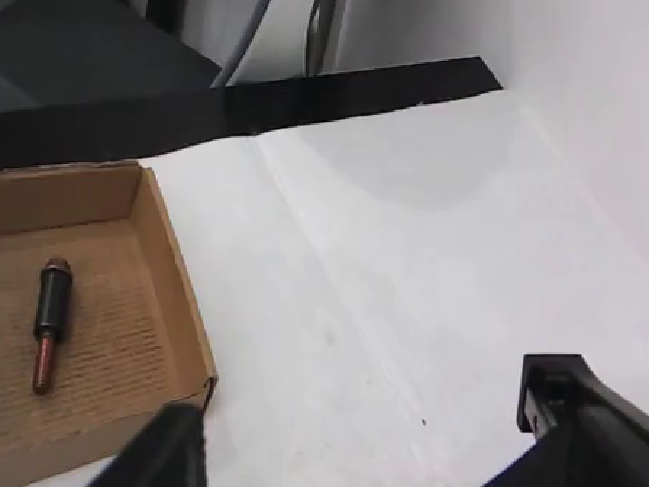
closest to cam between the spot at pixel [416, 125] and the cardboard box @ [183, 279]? cardboard box @ [183, 279]
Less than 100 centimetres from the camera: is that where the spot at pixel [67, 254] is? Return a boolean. True
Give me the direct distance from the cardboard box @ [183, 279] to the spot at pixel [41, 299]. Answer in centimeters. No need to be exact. 7
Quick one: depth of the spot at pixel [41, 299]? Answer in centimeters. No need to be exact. 39
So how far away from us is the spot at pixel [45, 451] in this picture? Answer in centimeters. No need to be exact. 33
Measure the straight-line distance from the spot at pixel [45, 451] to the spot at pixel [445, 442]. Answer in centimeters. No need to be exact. 21
